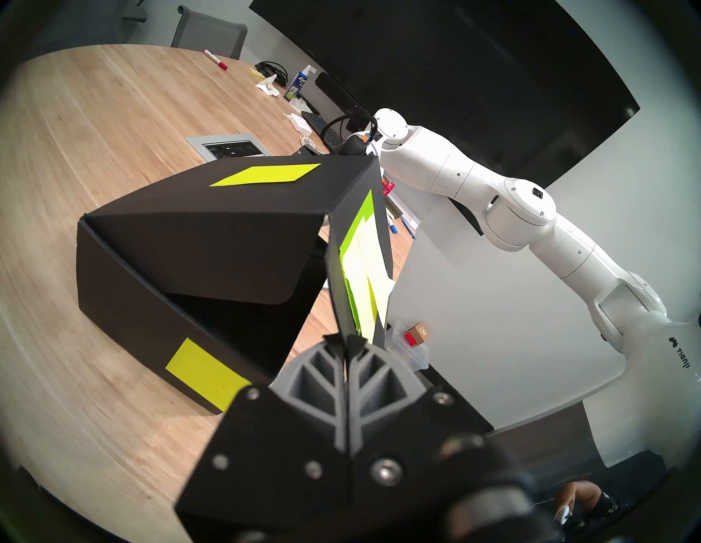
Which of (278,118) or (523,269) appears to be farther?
(523,269)

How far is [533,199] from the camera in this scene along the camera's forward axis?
0.41 m

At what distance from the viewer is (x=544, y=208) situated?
1.329ft

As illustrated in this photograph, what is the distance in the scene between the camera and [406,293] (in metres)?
1.67

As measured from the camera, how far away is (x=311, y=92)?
1320mm

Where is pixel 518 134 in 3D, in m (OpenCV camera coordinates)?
(0.710, -0.569, 1.013)

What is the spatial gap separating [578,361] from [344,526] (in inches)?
85.15

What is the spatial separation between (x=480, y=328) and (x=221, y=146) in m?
1.68

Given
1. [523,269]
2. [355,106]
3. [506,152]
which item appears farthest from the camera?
[523,269]

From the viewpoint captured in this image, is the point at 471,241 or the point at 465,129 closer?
the point at 465,129

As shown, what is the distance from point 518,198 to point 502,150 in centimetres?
84.8

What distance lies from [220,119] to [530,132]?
1167mm

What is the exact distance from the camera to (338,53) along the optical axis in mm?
1084

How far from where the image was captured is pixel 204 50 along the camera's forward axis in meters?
0.88

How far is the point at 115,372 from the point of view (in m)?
0.25

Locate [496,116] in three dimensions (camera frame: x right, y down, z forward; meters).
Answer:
(0.615, -0.640, 1.010)

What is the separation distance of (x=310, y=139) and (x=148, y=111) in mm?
623

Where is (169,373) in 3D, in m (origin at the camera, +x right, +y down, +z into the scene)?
(-0.190, 0.109, 0.257)

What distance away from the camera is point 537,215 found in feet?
1.32

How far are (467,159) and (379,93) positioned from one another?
87.6cm

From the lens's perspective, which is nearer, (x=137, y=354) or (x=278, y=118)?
(x=137, y=354)

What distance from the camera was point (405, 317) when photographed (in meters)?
1.76

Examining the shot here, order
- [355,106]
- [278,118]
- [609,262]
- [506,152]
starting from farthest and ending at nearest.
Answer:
[355,106], [506,152], [278,118], [609,262]
